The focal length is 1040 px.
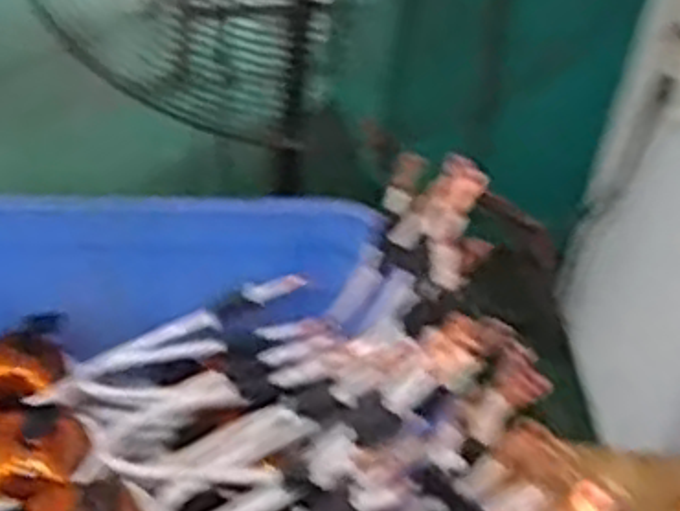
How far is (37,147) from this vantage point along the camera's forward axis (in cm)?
235.0

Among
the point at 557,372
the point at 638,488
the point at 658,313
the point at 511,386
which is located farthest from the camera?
the point at 557,372

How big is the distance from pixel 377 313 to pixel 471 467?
0.620ft

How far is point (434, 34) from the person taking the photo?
2.126m

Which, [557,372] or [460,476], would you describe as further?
[557,372]

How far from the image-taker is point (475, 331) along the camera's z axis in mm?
642

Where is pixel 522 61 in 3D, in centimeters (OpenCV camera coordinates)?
(35.2, -38.3, 209.9)

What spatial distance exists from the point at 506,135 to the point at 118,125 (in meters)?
0.849

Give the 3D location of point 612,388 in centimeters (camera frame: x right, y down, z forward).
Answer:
(40.3, 19.7, 167.4)

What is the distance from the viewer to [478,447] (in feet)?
1.937

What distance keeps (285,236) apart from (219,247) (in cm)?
5.5

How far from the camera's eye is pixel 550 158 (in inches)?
88.48

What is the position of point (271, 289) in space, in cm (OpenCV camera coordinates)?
(-5.6, 2.7, 83.6)

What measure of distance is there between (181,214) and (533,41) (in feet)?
4.576

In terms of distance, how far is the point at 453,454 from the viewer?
58.7 cm

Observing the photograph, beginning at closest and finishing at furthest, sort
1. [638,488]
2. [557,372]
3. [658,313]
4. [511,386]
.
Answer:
1. [511,386]
2. [638,488]
3. [658,313]
4. [557,372]

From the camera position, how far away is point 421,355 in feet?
2.234

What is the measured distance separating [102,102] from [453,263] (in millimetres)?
1809

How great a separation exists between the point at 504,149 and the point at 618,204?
1.622 ft

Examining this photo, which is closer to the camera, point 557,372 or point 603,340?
point 603,340

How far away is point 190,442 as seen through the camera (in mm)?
742

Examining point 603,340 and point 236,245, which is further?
point 603,340

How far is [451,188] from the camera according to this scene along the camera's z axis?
700 mm
